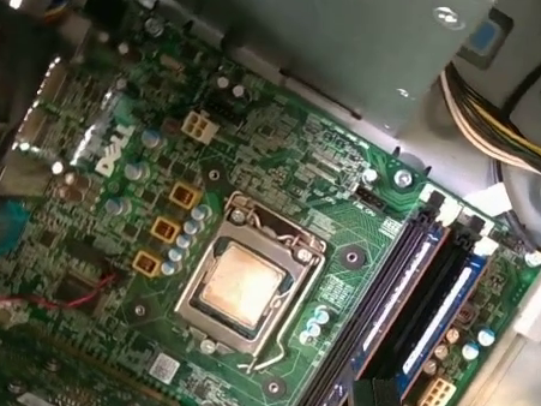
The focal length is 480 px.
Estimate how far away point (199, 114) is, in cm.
20.6
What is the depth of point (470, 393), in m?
0.243
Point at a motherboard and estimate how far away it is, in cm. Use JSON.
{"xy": [107, 216], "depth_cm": 22.4}
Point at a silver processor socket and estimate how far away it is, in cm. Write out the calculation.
Location: (241, 285)
Opposite edges: (213, 339), (284, 219)
Apparent size = sqrt((284 - 213)**2 + (339 - 219)**2) = 139 px
True size ~ 6.7 cm
Depth = focal length * true size / apparent size = 480 * 6.7 / 139 = 23.1 cm
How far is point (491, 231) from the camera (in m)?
0.223
